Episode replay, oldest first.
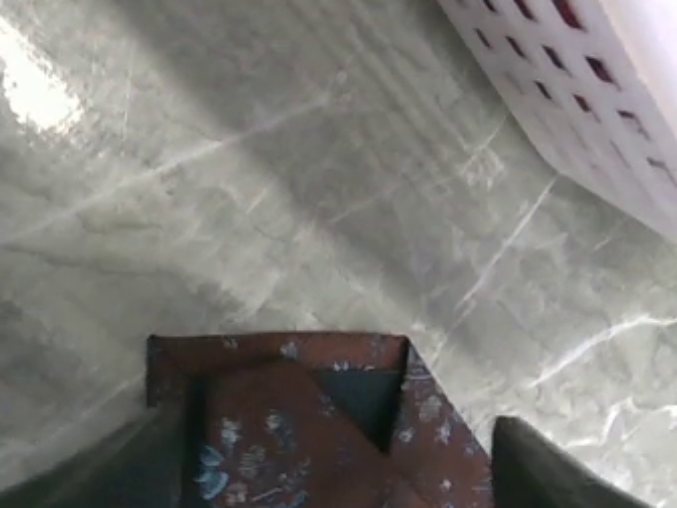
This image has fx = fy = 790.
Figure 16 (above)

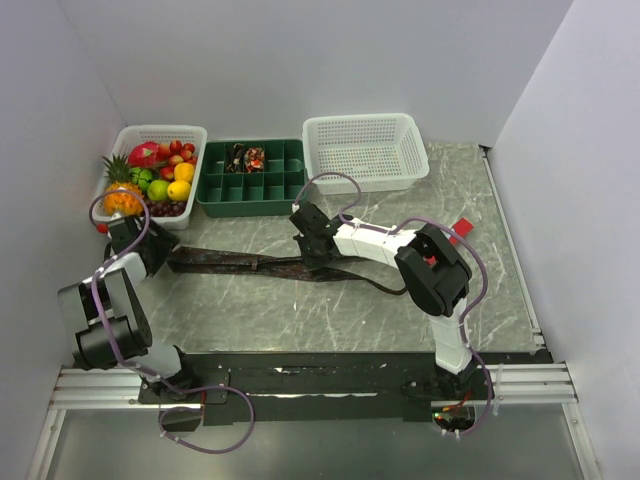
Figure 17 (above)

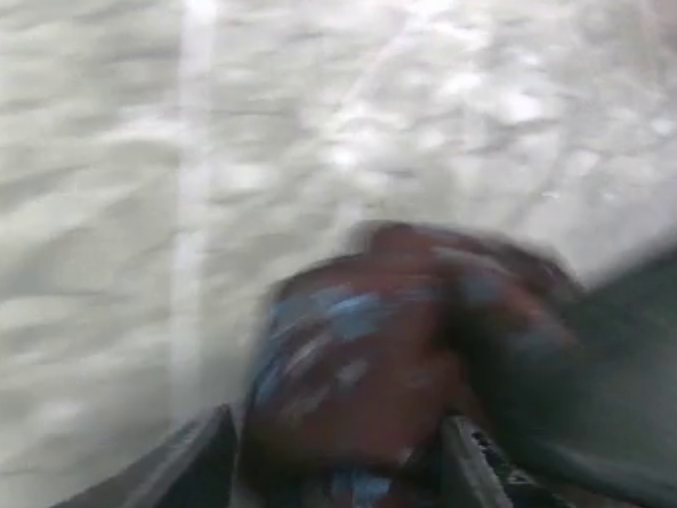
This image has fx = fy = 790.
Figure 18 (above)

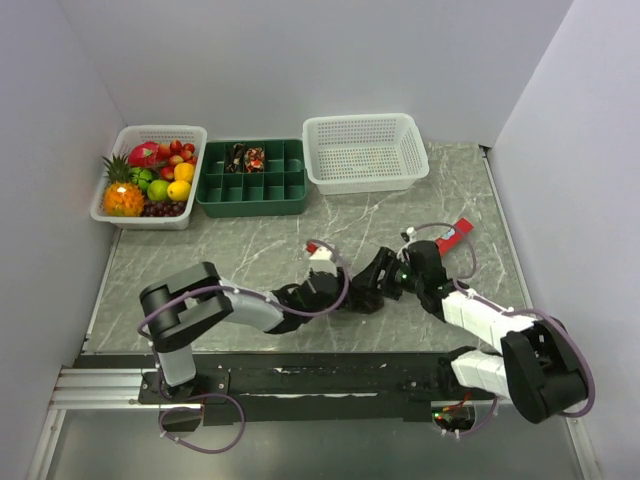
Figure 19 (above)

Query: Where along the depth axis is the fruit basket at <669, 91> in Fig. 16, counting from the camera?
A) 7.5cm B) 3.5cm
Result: A
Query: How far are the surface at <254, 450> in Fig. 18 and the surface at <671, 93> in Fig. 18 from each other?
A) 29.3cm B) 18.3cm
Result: B
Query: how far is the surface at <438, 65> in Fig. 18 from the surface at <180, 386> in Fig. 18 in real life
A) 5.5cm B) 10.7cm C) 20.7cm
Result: B
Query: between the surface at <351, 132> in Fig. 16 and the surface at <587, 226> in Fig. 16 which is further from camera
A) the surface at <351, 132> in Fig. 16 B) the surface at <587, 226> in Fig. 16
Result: B
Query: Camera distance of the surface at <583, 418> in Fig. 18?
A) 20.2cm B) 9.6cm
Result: B
